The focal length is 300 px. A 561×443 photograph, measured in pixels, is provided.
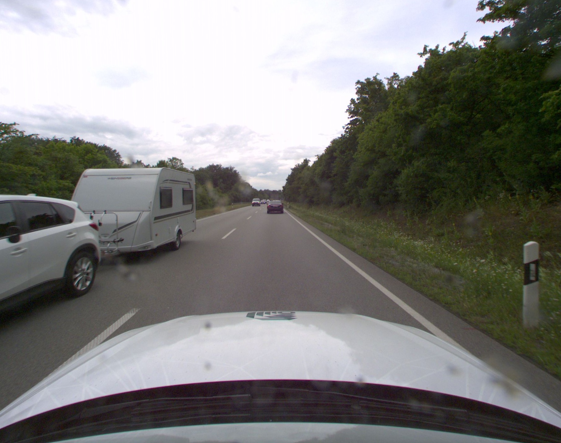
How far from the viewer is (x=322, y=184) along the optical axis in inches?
1465

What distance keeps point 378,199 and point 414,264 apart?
14021mm

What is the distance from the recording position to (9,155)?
1983 cm

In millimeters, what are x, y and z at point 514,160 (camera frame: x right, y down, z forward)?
(8001, -2074, 10491)

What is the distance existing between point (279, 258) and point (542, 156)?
881cm

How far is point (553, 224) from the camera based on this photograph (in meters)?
8.40

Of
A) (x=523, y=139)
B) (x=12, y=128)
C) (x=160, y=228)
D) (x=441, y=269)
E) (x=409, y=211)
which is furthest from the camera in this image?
(x=12, y=128)

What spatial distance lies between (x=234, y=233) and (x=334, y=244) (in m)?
5.27

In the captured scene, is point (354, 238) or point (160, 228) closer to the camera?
point (160, 228)

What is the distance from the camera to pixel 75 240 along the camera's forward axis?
15.4ft

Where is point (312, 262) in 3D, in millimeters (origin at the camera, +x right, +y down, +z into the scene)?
(759, 950, 7306)

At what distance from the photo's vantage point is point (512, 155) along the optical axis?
1244 centimetres

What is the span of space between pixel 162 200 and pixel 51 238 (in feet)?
15.6

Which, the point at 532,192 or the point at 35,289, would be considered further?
the point at 532,192

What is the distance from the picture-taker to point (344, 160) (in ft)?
100

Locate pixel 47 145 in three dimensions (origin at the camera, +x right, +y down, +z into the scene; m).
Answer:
(-23.89, -7.62, 29.11)

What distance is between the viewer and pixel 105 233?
5521mm

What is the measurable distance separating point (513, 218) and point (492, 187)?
2263mm

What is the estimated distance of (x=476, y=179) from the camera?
13.0 m

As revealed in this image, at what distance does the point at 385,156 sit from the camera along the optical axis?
21568 millimetres

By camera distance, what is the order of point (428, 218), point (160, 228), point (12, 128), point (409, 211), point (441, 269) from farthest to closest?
point (12, 128) > point (409, 211) > point (428, 218) > point (160, 228) > point (441, 269)

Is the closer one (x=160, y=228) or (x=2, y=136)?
(x=160, y=228)

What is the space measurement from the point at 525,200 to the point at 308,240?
741 centimetres
